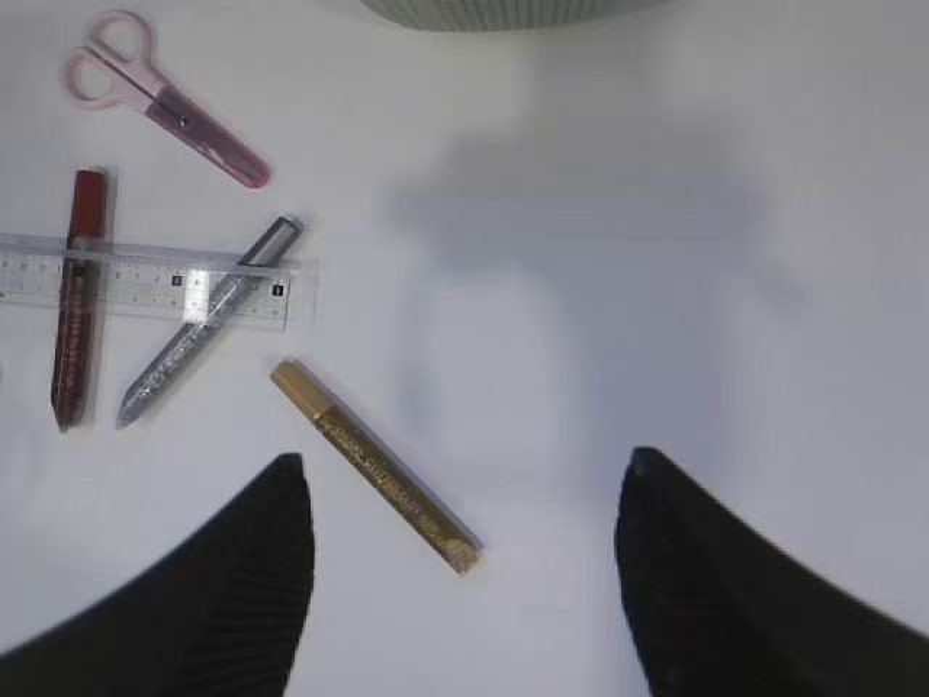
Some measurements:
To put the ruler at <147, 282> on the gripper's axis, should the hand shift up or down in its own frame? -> Down.
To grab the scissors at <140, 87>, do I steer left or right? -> Left.
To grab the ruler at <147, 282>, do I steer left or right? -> Left.
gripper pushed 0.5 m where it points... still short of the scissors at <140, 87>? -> Nope.
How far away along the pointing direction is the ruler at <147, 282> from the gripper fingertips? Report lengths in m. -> 0.227 m.
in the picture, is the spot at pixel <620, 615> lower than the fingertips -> Yep.
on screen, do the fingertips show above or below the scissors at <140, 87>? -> Below.
